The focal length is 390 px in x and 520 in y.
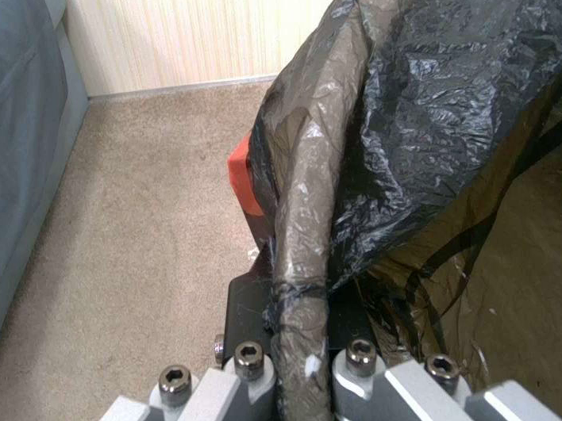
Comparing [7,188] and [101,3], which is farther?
[101,3]

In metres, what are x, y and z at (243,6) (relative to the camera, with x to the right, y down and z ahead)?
(-0.086, -0.342, 0.879)

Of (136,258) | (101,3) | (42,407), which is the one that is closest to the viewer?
(42,407)

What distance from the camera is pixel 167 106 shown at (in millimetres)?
935

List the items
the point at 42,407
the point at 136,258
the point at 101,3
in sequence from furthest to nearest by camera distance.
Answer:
1. the point at 101,3
2. the point at 136,258
3. the point at 42,407

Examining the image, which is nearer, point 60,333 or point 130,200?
point 60,333

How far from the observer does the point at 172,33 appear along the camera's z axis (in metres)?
0.89

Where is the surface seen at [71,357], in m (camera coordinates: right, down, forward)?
(-0.327, 0.173, 0.575)

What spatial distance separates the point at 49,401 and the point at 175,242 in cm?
27.4

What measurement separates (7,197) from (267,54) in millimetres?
609

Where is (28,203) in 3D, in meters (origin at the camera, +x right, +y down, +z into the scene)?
(-0.405, -0.009, 0.593)

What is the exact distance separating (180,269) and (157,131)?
32.5 centimetres

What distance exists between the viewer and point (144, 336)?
0.59 meters

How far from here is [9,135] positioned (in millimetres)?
567

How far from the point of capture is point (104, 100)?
0.96 metres

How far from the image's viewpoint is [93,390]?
54.5cm

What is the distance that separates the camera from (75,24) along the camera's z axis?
33.74 inches

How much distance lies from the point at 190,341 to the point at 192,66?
55.6cm

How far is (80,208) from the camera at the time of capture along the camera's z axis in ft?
2.46

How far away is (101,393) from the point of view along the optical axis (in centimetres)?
54.1

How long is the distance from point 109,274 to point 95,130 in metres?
0.35

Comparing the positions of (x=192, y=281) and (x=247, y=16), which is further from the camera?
(x=247, y=16)

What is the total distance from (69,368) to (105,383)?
0.222 feet
